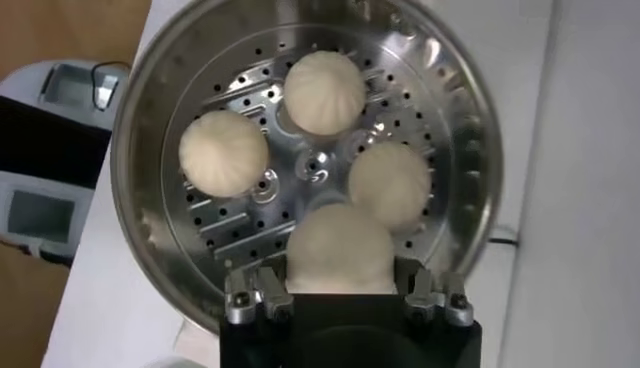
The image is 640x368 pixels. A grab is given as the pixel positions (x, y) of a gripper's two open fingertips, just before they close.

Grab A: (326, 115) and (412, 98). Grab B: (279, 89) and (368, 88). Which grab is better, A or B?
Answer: B

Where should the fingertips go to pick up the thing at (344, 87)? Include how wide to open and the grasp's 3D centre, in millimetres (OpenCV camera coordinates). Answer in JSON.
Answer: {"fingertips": [[276, 95], [372, 101]], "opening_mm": 90, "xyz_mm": [1, -82, 307]}

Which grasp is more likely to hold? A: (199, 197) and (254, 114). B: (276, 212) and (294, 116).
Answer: A

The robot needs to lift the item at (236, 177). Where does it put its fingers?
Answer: [[197, 197], [256, 115]]

